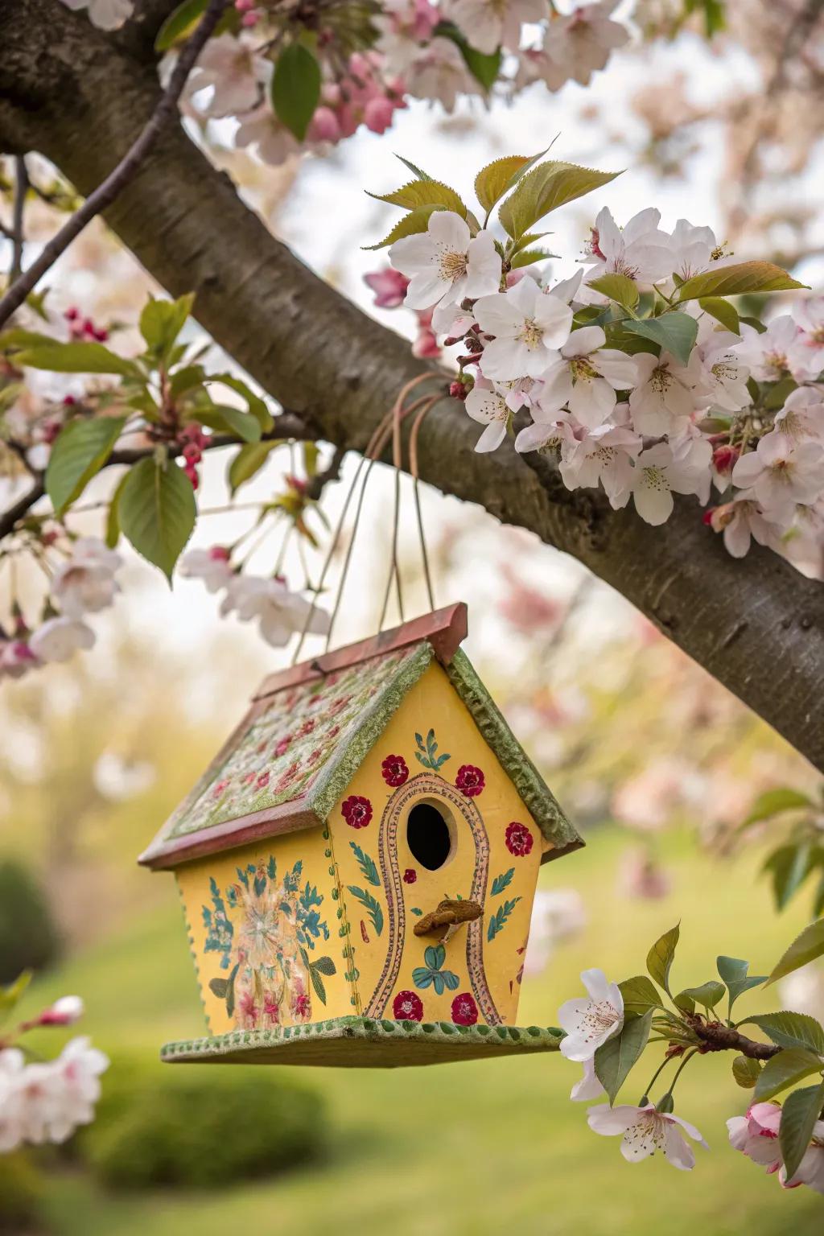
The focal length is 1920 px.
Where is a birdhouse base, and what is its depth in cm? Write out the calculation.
Pixel: (361, 1044)
Edge pixels: (161, 1051), (561, 1036)
Size in the image = sqrt((561 - 161)^2 + (1051 - 1036)^2) = 400 px
True size ≈ 15.6 cm
Depth = focal length * true size / size in the image = 1920 * 15.6 / 400 = 74.9 cm
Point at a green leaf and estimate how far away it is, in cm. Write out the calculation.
Pixel: (738, 281)
Edge pixels: (678, 288), (805, 285)
Size in the image = sqrt((805 - 678)^2 + (288 - 285)^2) = 127 px
True size ≈ 4.5 cm
Depth = focal length * true size / size in the image = 1920 * 4.5 / 127 = 68.0 cm
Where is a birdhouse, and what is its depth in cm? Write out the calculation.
Pixel: (366, 864)
Edge pixels: (314, 1060), (429, 615)
Size in the image = sqrt((429 - 314)^2 + (1060 - 615)^2) = 460 px
True size ≈ 18.7 cm
Depth = focal length * true size / size in the image = 1920 * 18.7 / 460 = 78.1 cm
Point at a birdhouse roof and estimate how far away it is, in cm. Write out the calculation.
Pixel: (336, 742)
Edge pixels: (140, 860), (488, 694)
Size in the image = sqrt((488 - 140)^2 + (860 - 694)^2) = 386 px
True size ≈ 16.1 cm
Depth = focal length * true size / size in the image = 1920 * 16.1 / 386 = 80.1 cm
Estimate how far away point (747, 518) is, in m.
0.779
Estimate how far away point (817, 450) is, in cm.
73.9
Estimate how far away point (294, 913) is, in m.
0.775
